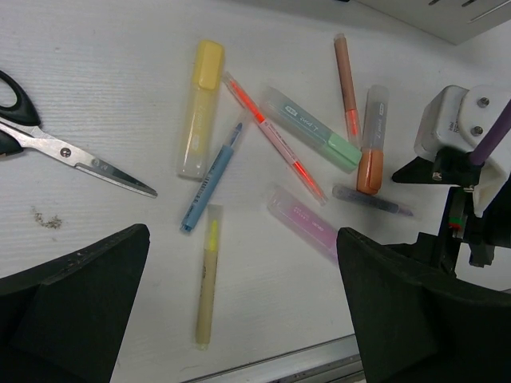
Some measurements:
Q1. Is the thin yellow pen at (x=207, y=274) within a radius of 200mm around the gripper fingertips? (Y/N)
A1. Y.

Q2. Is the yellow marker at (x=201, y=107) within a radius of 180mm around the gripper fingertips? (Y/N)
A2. Y.

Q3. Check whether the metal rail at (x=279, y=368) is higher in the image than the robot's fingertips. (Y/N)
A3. N.

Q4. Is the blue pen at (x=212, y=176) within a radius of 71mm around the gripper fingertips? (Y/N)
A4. N.

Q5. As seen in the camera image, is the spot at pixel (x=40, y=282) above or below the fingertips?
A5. Below.

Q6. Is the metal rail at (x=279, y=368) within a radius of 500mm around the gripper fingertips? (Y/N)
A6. Y.

